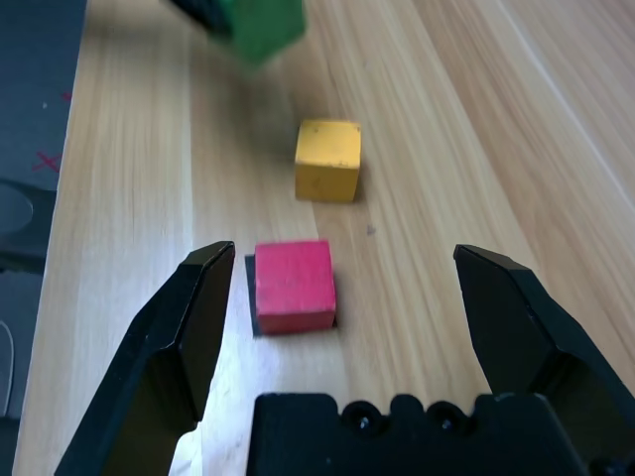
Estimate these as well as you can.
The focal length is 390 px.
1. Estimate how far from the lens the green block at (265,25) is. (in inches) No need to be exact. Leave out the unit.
7
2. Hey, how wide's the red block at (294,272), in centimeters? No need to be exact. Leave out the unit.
4
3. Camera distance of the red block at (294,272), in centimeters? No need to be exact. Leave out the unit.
20
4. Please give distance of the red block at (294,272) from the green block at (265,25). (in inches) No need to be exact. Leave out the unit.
5
